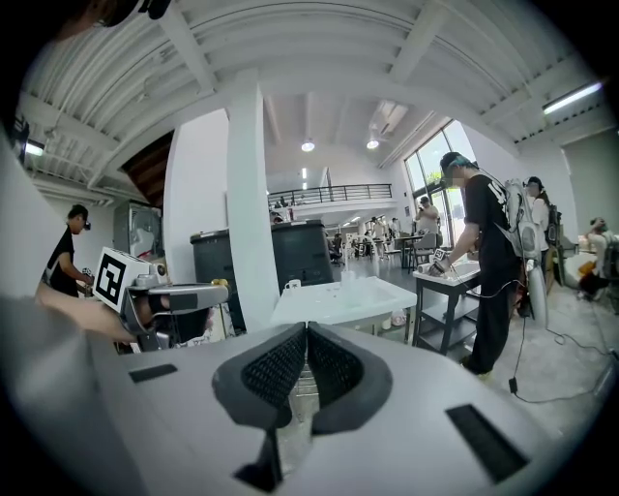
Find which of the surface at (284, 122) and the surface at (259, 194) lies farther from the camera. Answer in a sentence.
It would be the surface at (284, 122).
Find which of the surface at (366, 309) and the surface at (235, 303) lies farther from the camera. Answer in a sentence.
It would be the surface at (235, 303).
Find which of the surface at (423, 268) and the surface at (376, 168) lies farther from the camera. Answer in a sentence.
It would be the surface at (376, 168).
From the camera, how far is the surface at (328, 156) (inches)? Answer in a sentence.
It's roughly 226.7 inches from the lens.
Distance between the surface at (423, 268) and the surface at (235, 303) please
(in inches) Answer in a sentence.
That's roughly 60.5 inches.
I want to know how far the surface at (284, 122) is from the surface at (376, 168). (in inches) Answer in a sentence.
They're about 177.6 inches apart.
